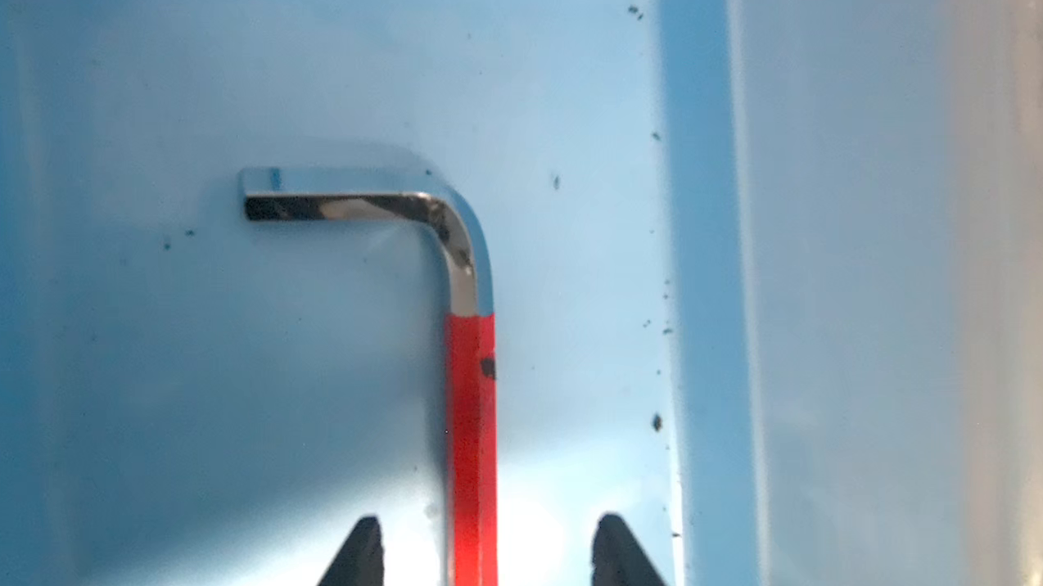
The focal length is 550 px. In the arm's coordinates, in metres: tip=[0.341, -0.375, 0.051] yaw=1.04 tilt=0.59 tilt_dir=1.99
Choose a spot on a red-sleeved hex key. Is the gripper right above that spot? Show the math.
Red-sleeved hex key: at (471, 464)
Going straight down, the gripper lands at: (428, 477)
Gap right in the image ≈ 0.008 m
Gap up in the image ≈ 0.004 m
Image right, in the arm's axes = (cos(yaw), sin(yaw)) = (cos(1.04), sin(1.04)) = (0.506, 0.862)
Image up, in the arm's axes = (-sin(yaw), cos(yaw)) = (-0.862, 0.506)
Move = gap right × image right + gap up × image up = 0.008 × (0.506, 0.862) + 0.004 × (-0.862, 0.506) = (0.001, 0.009) m
New position = tip + move = (0.341, -0.375) + (0.001, 0.009) = (0.342, -0.366) m
Distance to move = √(0.001² + 0.009²) = 0.009 m
Lined up (within 0.02 m)? 0.009 < 0.02, so yes
